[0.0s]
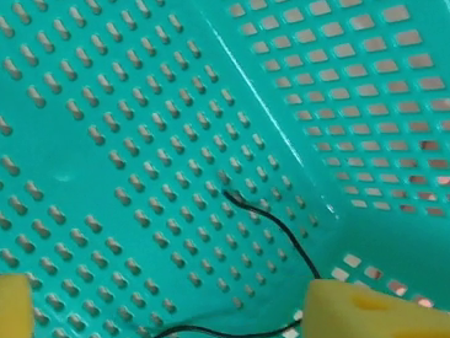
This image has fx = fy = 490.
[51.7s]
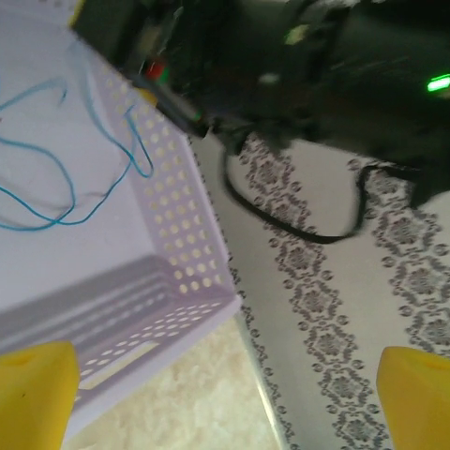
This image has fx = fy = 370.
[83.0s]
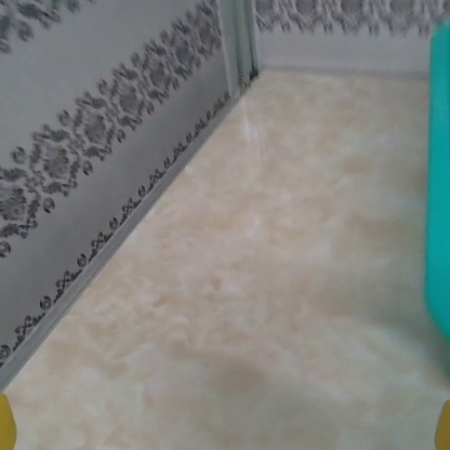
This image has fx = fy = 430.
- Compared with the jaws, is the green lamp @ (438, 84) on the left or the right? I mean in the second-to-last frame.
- Easy: right.
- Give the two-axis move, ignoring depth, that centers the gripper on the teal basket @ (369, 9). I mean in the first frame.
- Move 7.3 cm right and 3.3 cm up.
